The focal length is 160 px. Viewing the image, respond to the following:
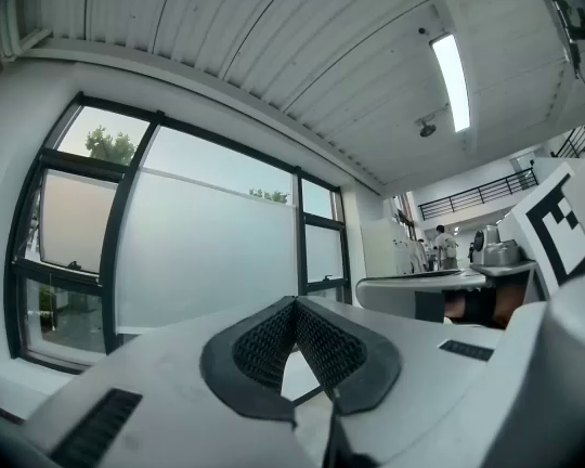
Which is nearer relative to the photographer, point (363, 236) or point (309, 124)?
point (309, 124)

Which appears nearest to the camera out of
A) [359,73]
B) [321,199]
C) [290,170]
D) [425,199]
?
[359,73]

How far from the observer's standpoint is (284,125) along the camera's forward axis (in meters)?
1.473

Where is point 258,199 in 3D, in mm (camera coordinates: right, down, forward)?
(-357, -354, 1658)

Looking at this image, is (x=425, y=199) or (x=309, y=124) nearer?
(x=309, y=124)

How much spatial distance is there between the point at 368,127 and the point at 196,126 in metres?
1.977

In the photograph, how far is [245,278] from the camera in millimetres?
1436

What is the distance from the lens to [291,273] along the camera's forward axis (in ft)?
5.852

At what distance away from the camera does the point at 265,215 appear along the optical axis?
169.0 centimetres

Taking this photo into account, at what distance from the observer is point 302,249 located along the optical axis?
6.031 feet

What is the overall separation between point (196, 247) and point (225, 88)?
141.6cm

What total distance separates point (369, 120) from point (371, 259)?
177.1 cm

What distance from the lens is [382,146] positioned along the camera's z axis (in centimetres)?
201.2

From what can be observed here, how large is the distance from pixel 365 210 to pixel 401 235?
0.681 m

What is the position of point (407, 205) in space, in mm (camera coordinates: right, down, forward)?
(3529, -812, 4348)

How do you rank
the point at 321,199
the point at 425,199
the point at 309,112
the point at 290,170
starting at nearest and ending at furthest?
the point at 309,112 → the point at 290,170 → the point at 321,199 → the point at 425,199

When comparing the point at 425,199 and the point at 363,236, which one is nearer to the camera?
the point at 363,236

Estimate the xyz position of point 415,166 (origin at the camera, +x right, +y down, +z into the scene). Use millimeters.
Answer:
(2264, -1192, 2423)

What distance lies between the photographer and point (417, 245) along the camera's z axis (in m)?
2.644

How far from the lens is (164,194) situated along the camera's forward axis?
3.490 ft

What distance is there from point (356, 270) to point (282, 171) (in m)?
1.689

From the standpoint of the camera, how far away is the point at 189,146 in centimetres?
123.7

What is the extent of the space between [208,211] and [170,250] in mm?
445
